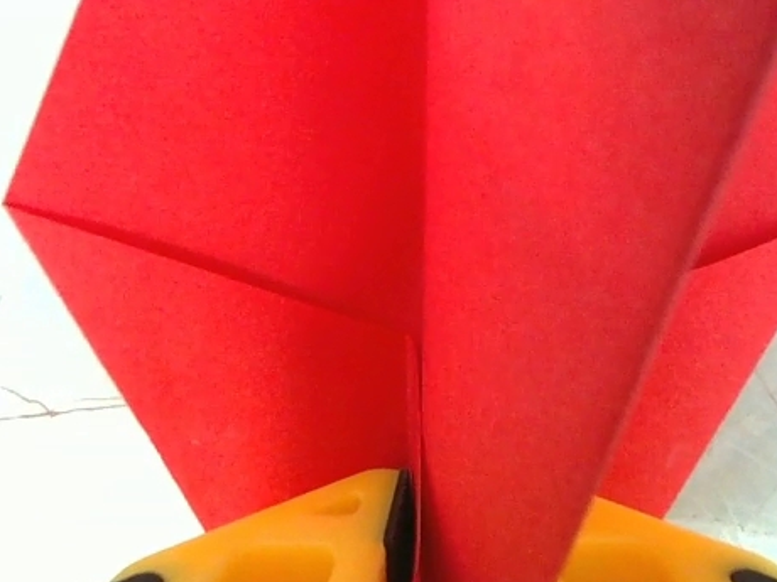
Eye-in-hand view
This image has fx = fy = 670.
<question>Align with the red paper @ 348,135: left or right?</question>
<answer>It's left for the red paper @ 348,135.</answer>
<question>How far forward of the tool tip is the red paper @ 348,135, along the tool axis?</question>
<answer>The red paper @ 348,135 is 0.011m ahead.</answer>
